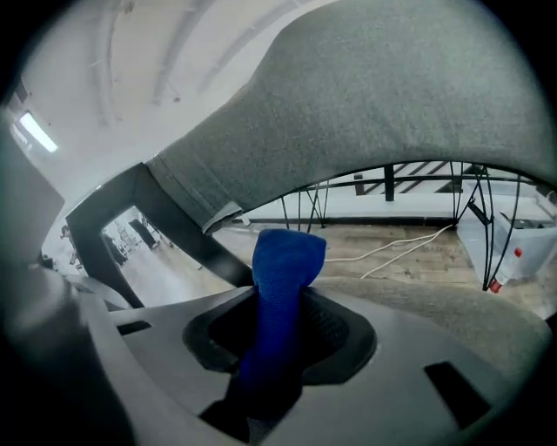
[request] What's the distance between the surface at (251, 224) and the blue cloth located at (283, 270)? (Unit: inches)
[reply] 55.4 inches
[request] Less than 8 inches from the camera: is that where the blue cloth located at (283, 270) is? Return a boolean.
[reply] true
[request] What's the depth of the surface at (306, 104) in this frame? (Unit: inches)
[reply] 4.5 inches
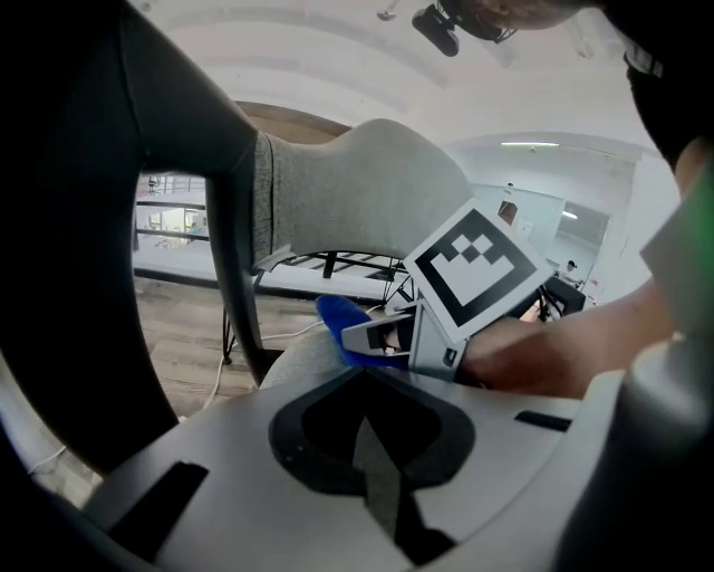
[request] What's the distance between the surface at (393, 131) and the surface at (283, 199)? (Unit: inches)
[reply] 10.3 inches
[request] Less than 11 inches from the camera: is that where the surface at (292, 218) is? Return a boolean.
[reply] true
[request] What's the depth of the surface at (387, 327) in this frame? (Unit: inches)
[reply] 5.5 inches
